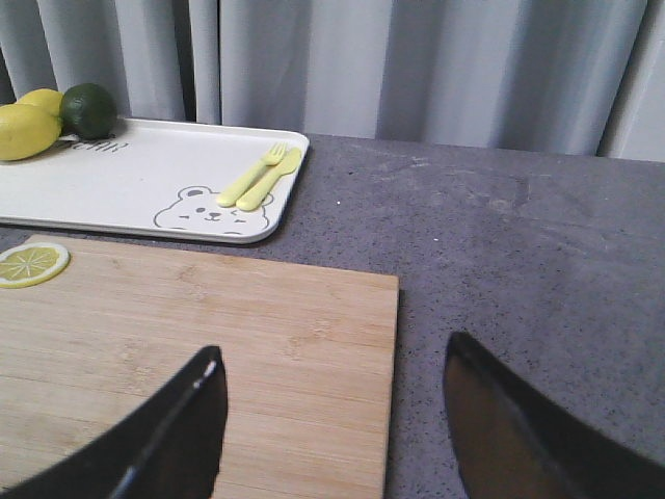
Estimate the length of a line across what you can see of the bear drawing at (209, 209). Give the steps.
Physical size ≈ 10.1 cm
Edge pixels: (170, 205), (265, 215)
Apparent size = √((265 - 170)² + (215 - 205)²) = 96 px
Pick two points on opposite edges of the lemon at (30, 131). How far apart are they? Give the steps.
Physical size ≈ 5.7 cm
Edge pixels: (30, 105), (30, 155)
Apparent size = 155 - 105 = 50 px
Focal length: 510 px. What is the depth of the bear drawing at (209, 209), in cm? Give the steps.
Depth = focal length × physical size / apparent size = 510 × 10.1 / 96 = 53.7 cm
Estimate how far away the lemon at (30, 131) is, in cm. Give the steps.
Depth = focal length × physical size / apparent size = 510 × 5.7 / 50 = 58.1 cm
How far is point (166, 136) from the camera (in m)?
0.684
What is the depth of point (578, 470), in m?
0.064
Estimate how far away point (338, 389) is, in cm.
32.0
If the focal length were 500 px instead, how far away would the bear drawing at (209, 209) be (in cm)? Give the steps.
Depth = focal length × physical size / apparent size = 500 × 10.1 / 96 = 52.6 cm
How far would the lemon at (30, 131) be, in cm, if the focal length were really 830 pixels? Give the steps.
Depth = focal length × physical size / apparent size = 830 × 5.7 / 50 = 94.6 cm
